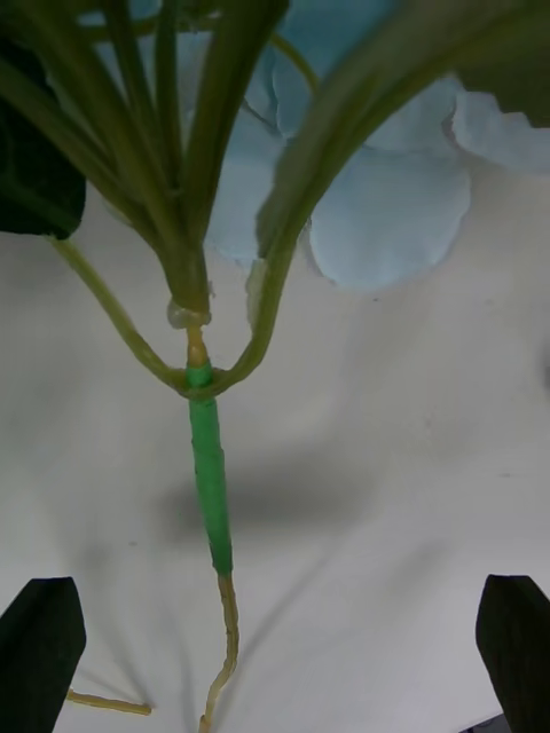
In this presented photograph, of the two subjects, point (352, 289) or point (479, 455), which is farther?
point (479, 455)

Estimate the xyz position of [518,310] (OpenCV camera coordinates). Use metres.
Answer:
(0.058, -0.013, 0.105)

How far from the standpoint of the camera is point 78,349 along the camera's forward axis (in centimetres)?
10.7

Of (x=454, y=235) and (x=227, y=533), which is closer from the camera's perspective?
(x=454, y=235)

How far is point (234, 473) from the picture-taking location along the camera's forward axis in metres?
0.124

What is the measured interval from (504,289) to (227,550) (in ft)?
0.344

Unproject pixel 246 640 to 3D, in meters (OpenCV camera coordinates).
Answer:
(-0.008, 0.096, 0.157)

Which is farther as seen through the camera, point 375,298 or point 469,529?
point 469,529

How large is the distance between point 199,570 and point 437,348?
9.8 cm

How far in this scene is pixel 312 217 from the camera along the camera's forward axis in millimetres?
94

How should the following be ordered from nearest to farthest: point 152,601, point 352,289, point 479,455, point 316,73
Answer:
point 316,73
point 352,289
point 479,455
point 152,601

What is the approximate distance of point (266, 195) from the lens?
0.091m

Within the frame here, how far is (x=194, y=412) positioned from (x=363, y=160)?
69mm

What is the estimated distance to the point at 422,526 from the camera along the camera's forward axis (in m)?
0.135

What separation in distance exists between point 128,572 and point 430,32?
156mm

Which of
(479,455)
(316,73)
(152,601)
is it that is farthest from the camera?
(152,601)

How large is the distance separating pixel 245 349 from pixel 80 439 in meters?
0.050

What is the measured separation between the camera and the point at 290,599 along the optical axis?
148mm

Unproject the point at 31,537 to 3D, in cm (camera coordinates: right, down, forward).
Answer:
(-7.1, 5.1, 13.3)

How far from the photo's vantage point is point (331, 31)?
0.079 metres

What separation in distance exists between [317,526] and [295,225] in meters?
0.087

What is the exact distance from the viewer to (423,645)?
0.161 m

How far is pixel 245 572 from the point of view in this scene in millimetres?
141
